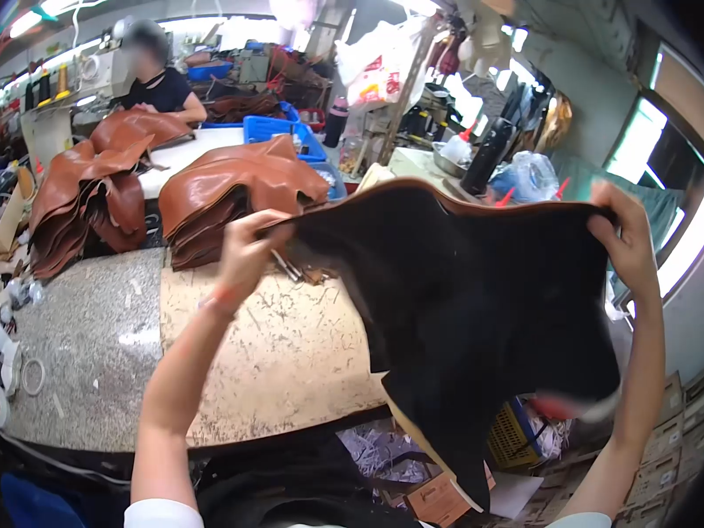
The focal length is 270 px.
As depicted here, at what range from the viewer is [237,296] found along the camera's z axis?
0.969 ft

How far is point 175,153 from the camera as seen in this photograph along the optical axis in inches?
30.19

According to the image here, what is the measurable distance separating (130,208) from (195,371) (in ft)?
1.79

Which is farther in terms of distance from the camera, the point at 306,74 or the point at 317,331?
the point at 306,74

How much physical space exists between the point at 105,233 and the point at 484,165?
0.93 m

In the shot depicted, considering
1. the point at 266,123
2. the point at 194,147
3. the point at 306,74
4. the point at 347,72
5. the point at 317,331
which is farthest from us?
the point at 306,74

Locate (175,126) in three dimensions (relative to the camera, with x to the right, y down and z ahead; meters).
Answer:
(-0.632, -0.511, 0.739)

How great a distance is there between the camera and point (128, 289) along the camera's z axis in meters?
0.46

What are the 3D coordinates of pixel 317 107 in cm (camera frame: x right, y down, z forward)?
(-33.9, -163.8, 248.5)

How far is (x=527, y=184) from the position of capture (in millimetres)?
537

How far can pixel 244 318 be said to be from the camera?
52.8 centimetres

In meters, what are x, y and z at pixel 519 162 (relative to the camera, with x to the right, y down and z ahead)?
(0.415, -0.249, 0.539)

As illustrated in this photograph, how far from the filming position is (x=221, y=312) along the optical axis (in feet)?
0.94

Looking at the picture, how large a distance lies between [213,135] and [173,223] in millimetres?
639

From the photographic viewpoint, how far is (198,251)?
1.783 ft

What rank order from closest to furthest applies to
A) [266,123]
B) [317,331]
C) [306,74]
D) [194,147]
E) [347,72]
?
[317,331] → [347,72] → [194,147] → [266,123] → [306,74]

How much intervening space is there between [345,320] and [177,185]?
0.50m

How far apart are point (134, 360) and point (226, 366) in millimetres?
196

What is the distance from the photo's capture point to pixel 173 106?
2.857ft

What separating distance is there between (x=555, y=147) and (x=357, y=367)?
133.1cm

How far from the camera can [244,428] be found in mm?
378

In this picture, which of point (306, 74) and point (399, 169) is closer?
point (399, 169)

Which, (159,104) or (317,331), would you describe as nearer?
(317,331)
